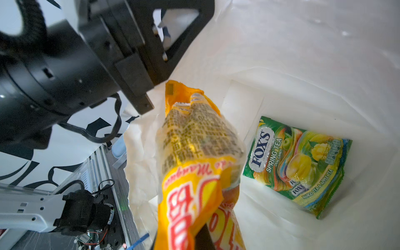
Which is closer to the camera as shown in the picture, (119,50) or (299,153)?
(119,50)

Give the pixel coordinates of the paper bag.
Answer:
(281, 65)

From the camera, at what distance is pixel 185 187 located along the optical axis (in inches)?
2.46

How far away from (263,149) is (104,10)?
30.8 centimetres

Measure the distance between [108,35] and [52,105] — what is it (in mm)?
65

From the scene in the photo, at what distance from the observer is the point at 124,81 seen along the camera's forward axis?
0.331ft

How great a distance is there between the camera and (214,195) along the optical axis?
0.063m

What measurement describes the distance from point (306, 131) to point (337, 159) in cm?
6.3

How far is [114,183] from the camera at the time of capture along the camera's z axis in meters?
0.491

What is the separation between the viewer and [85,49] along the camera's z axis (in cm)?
9.5

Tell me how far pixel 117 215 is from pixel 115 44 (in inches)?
19.29

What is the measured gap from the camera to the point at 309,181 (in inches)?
9.64

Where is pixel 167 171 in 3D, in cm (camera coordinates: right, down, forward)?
(-1.3, 2.1, 6.9)

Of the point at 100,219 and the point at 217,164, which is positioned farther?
the point at 100,219

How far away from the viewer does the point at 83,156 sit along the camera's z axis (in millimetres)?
633

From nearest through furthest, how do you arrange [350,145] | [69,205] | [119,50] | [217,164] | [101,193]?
1. [217,164]
2. [119,50]
3. [350,145]
4. [69,205]
5. [101,193]

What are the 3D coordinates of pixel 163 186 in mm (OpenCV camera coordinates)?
(-14, 27, 68)

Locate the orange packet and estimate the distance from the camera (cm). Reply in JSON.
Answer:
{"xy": [194, 151], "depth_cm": 7.1}

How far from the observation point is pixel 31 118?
10.0cm
